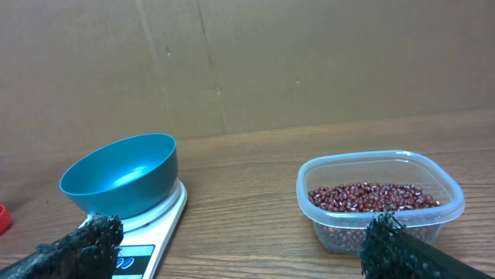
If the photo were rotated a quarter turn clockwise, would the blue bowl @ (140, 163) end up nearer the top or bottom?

top

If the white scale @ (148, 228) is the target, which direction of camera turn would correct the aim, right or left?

left

